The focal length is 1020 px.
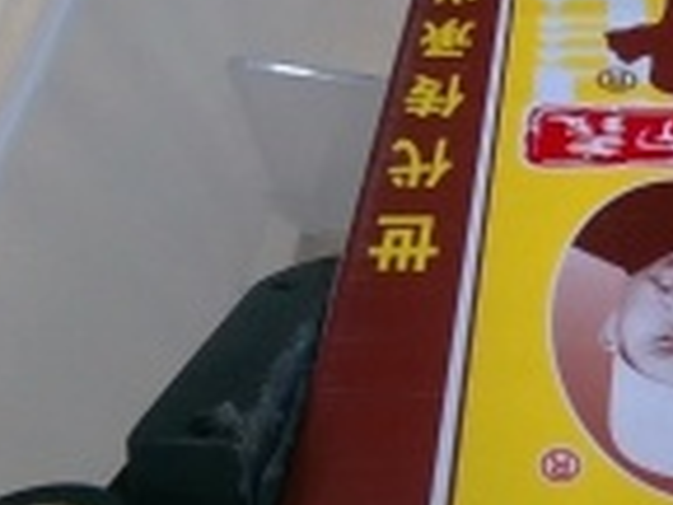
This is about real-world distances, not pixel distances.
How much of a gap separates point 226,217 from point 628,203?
124 mm

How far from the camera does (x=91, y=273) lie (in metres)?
0.155

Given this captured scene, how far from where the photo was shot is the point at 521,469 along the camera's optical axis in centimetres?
6.3

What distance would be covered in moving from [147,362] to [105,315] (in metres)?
0.016

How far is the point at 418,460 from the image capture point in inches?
2.56

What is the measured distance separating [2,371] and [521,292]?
86 mm

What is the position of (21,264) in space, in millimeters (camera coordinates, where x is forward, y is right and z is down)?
(140, -38, 1)

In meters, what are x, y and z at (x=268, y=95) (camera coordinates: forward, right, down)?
(0.178, -0.010, -0.026)

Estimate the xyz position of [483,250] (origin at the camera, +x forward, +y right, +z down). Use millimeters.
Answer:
(76, 11, 0)

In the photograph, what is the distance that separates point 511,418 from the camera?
0.066m

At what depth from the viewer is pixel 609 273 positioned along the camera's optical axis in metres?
0.073

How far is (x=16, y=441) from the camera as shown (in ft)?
0.471

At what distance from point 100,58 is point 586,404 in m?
0.104

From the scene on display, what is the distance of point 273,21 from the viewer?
0.611ft

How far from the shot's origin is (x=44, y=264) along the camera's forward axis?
0.474ft

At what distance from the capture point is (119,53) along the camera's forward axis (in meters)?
0.153
